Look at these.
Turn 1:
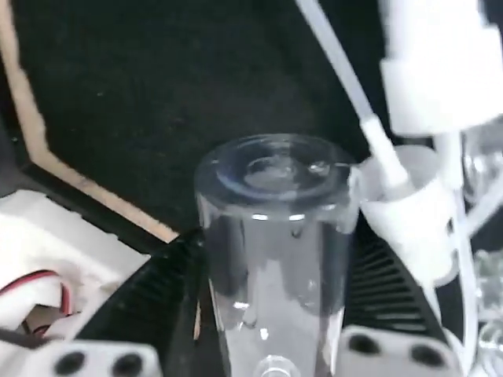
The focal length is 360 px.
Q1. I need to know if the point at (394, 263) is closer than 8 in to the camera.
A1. Yes

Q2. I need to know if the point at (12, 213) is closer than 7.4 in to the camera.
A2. Yes

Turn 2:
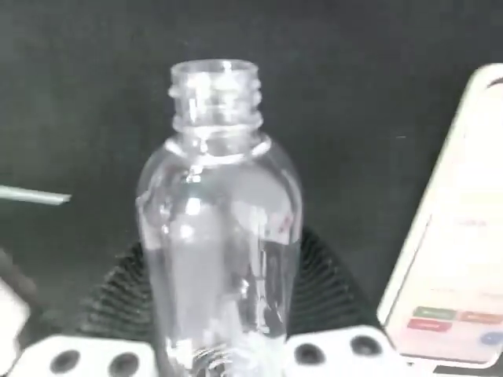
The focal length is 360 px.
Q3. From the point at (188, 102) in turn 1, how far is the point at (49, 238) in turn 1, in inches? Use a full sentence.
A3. The real-world distance between the point at (188, 102) in turn 1 and the point at (49, 238) in turn 1 is approximately 2.8 in.

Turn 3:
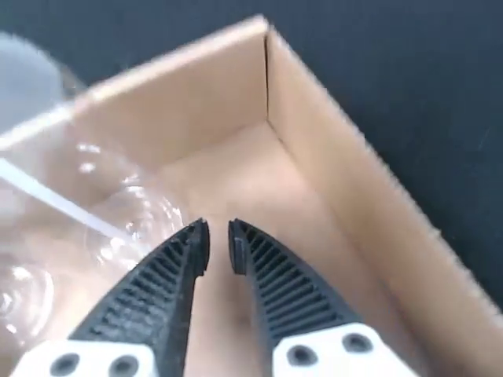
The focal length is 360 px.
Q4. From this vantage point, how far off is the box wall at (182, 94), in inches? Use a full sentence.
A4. The box wall at (182, 94) appears at a camera distance of 5.4 in.

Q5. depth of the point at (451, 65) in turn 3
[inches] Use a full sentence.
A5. The estimated depth of the point at (451, 65) in turn 3 from the camera is 6.7 in.

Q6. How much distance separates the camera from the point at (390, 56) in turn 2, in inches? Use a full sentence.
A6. Measured from the camera, the point at (390, 56) in turn 2 is 5.3 in away.

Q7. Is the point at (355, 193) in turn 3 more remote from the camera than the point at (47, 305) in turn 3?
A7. No

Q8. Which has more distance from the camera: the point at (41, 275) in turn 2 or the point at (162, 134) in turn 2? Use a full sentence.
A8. Checking the point at (162, 134) in turn 2 against the point at (41, 275) in turn 2, the farther from the camera turns out to be the point at (41, 275) in turn 2.

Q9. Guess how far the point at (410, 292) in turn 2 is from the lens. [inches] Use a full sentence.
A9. From where the picture was taken, the point at (410, 292) in turn 2 is about 7.3 in away.

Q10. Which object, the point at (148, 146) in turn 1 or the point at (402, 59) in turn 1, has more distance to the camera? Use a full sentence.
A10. Depth comparison of the point at (148, 146) in turn 1 and the point at (402, 59) in turn 1: the farther is the point at (148, 146) in turn 1.

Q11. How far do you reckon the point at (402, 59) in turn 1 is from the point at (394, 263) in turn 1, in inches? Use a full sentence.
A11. The straight-line distance between the point at (402, 59) in turn 1 and the point at (394, 263) in turn 1 is 2.2 in.

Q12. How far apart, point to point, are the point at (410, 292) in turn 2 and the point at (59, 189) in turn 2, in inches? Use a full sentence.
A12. From the point at (410, 292) in turn 2 to the point at (59, 189) in turn 2 it is 7.1 in.

